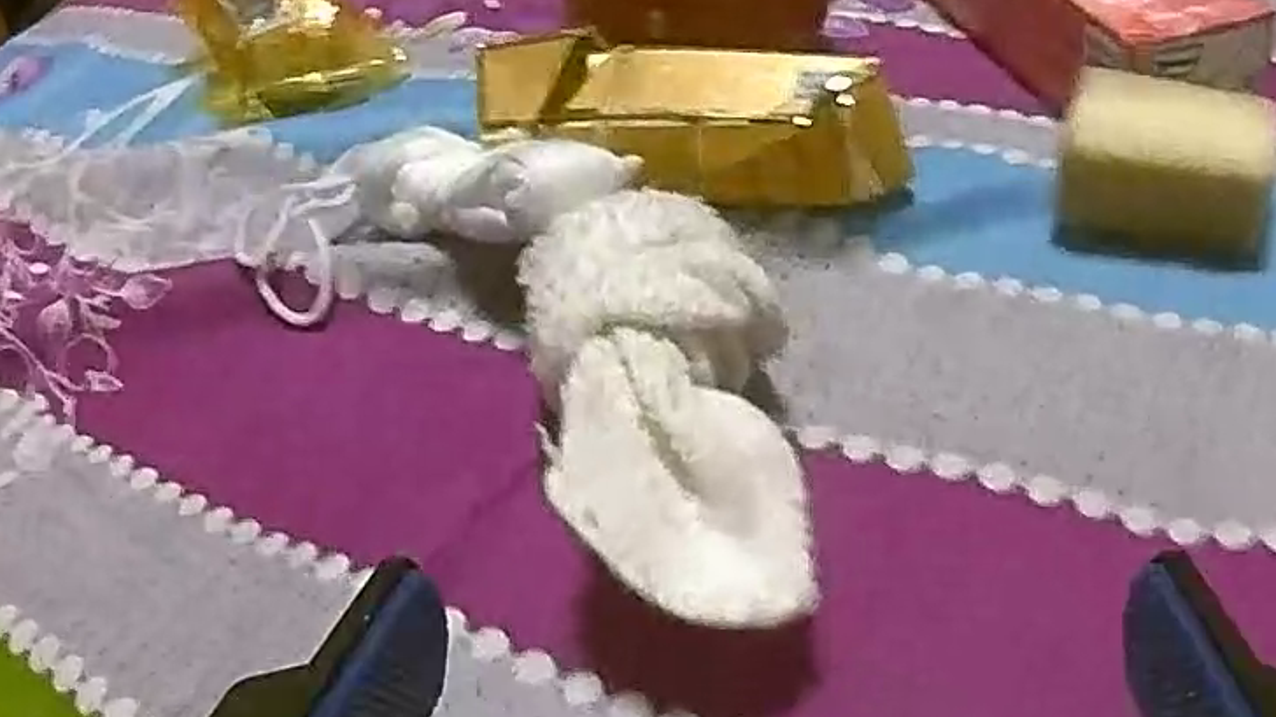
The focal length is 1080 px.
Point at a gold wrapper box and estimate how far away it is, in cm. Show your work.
Location: (687, 123)
Edges: (479, 111), (905, 142)
Span in the image = √((905 − 479)² + (142 − 111)²) = 427 px
True span ≈ 9.5 cm
Depth = focal length × true span ÷ span in the image = 1080 × 9.5 ÷ 427 = 24.0 cm
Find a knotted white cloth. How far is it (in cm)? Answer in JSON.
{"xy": [642, 386], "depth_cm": 16.3}
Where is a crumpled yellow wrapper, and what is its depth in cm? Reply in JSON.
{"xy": [270, 23], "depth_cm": 30.7}
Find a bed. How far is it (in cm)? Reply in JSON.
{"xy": [1136, 488], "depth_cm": 17.9}
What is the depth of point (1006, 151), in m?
0.270
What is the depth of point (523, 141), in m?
0.225
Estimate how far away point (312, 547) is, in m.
0.178
